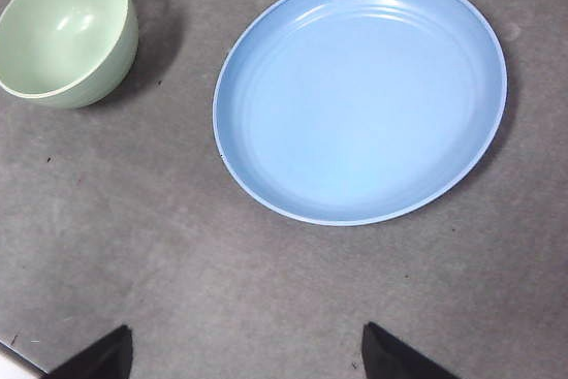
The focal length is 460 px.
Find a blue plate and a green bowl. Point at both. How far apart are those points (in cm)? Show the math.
Blue plate: at (359, 94), depth ≈ 35.2 cm
Green bowl: at (66, 35), depth ≈ 45.1 cm
Offset across the image ≈ 27.2 cm
Depth offset = 45.1 − 35.2 = 9.9 cm
Straight-line distance = √(offset across the image² + depth offset²) = √(27.2² + 9.9²) = 28.9 cm
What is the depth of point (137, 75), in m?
0.425
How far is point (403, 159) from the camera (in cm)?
32.4
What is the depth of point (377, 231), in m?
0.320
